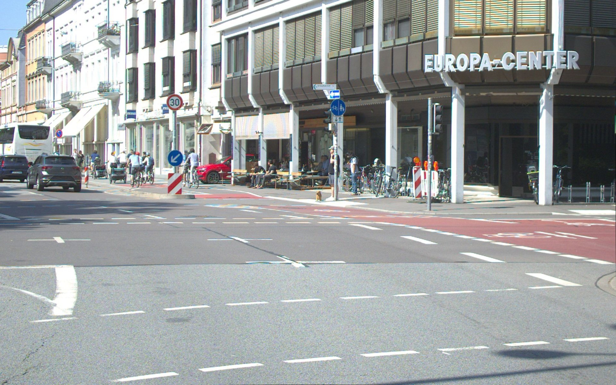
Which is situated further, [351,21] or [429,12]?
[351,21]

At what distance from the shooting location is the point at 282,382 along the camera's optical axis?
7638 millimetres

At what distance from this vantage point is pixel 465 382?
7.90m

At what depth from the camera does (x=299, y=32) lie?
47251mm

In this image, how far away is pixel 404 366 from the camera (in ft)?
27.7

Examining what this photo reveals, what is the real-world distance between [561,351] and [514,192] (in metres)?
29.5

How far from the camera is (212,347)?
912 cm

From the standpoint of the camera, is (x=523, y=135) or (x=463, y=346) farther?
(x=523, y=135)

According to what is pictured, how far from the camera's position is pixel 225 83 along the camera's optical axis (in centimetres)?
5749

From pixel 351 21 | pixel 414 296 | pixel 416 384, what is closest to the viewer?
pixel 416 384

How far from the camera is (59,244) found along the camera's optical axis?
1775 cm

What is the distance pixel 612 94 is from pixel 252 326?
2679 centimetres

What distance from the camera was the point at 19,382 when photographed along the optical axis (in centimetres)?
781

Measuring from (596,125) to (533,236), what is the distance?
21.0 meters

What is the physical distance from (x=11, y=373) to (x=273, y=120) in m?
43.7

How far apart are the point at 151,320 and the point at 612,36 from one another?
26.6 metres

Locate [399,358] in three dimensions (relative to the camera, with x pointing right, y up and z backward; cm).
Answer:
(74, -134, -873)

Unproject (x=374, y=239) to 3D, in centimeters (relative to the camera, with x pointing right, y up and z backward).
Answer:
(124, -91, -1982)

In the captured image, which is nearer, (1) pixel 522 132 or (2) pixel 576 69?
(2) pixel 576 69

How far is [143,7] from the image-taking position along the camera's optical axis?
7280 cm

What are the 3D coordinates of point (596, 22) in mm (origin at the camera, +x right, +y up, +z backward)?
(8959, 5102, -33926)

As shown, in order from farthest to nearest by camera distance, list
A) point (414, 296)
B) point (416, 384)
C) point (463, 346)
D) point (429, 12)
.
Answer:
point (429, 12)
point (414, 296)
point (463, 346)
point (416, 384)

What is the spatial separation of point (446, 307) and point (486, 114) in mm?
27673
